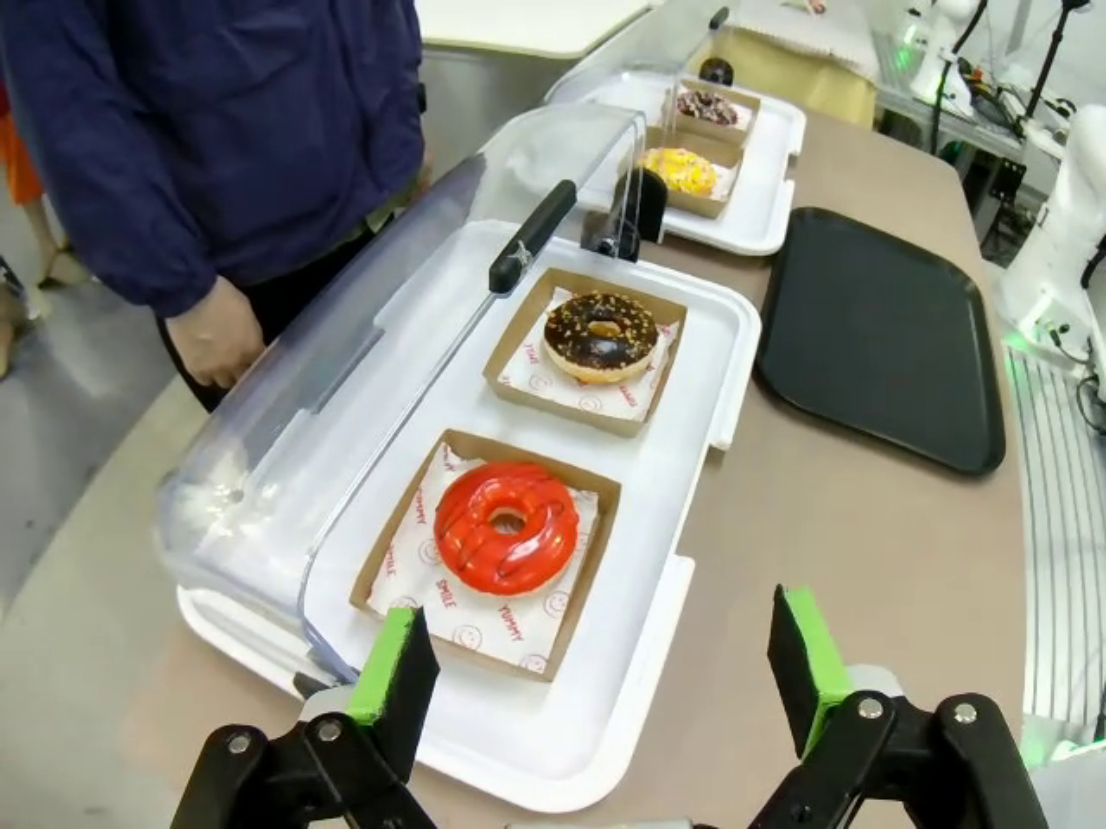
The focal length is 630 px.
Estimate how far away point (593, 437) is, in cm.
47.0
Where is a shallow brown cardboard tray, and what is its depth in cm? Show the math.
Location: (666, 311)
Opposite edges: (509, 325), (667, 375)
Size in pixels = √((667 - 509)² + (375 - 325)²) = 166 px
Physical size ≈ 13.6 cm
Depth = focal length · physical size / size in pixels = 630 · 13.6 / 166 = 51.6 cm
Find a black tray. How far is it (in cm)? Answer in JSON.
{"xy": [877, 341], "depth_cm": 56.8}
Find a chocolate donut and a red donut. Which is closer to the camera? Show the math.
Chocolate donut: at (600, 335), depth ≈ 48.8 cm
Red donut: at (496, 562), depth ≈ 36.7 cm
Depths: 36.7 < 48.8
Answer: red donut
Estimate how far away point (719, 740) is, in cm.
34.2
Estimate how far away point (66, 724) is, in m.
0.966
